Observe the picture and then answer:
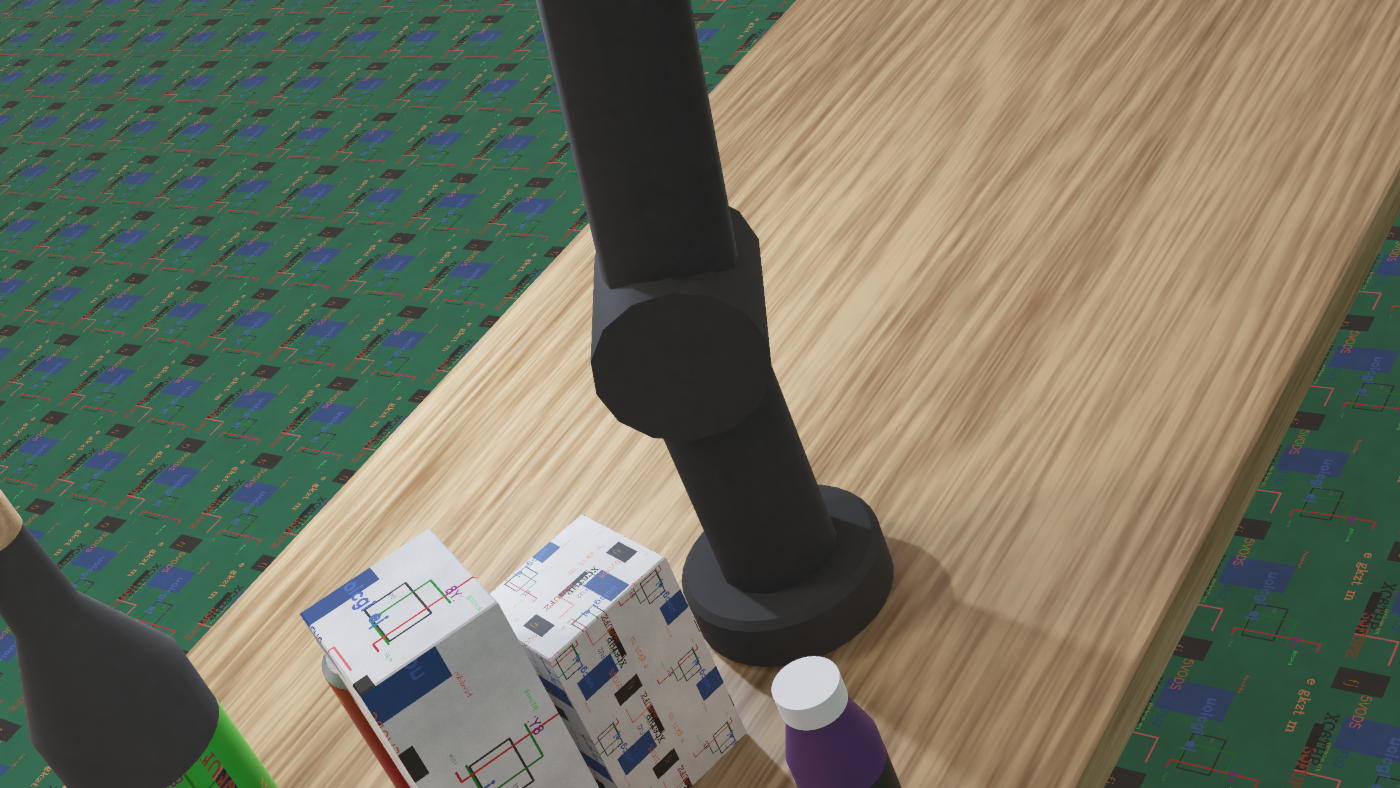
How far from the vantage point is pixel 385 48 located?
3500 mm

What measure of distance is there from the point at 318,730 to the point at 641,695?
0.852 ft

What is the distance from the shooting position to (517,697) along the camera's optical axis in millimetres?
807

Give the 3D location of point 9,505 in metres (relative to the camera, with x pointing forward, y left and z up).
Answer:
(0.783, 0.291, -0.047)

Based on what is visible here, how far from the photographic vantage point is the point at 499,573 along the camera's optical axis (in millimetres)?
1124

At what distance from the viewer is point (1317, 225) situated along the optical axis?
1128 millimetres

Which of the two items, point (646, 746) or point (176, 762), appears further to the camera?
point (646, 746)

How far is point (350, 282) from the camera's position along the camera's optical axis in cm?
282.1

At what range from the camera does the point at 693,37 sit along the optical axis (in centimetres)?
81.7

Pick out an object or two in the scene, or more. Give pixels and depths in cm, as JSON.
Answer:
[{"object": "box", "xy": [621, 658], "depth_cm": 88.1}]

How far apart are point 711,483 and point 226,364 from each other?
1947 mm

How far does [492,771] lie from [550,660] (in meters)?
0.061

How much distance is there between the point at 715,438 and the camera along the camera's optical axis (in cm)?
91.6

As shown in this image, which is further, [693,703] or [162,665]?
[693,703]

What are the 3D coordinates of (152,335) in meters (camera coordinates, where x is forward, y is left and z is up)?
(2.898, 0.854, 0.091)

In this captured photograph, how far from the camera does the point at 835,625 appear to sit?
0.968 meters

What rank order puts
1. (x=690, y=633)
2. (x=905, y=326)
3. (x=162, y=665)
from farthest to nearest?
(x=905, y=326)
(x=690, y=633)
(x=162, y=665)

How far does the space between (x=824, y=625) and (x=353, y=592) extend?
264 millimetres
